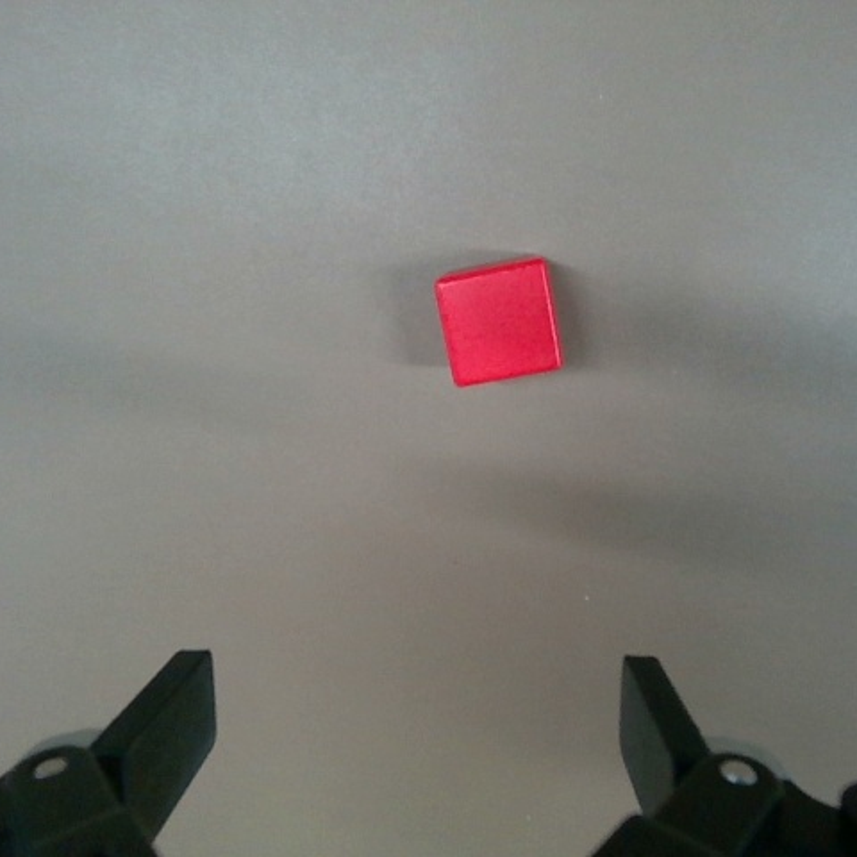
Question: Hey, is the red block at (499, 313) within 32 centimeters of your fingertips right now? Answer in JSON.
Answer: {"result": true}

